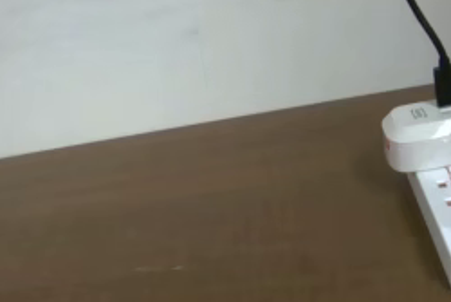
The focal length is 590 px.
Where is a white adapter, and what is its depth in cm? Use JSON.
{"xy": [433, 134], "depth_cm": 39.3}
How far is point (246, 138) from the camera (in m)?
0.578
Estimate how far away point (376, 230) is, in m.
0.406
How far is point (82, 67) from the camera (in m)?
0.620
